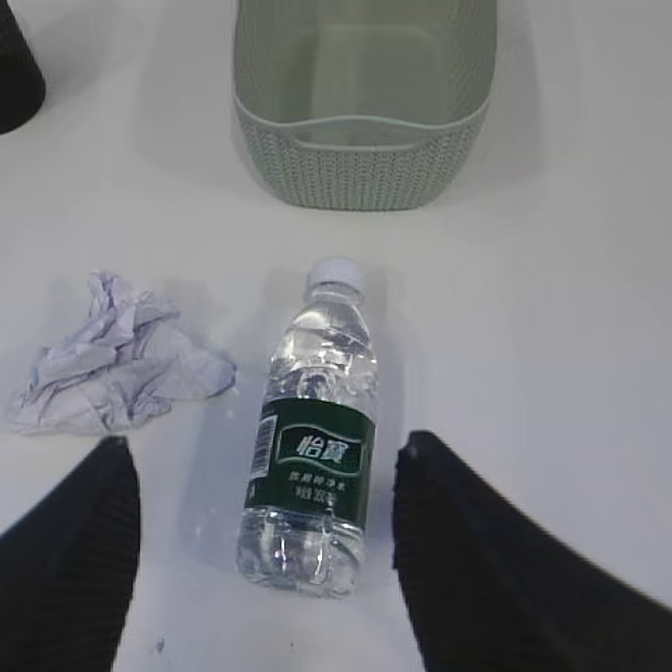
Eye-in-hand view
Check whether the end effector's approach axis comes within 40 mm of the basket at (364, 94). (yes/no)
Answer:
No
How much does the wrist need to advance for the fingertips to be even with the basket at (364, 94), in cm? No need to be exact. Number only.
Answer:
42
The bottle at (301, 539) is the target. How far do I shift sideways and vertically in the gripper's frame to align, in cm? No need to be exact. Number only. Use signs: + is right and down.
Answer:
(2, 15)
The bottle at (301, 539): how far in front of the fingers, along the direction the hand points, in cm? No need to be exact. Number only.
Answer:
14
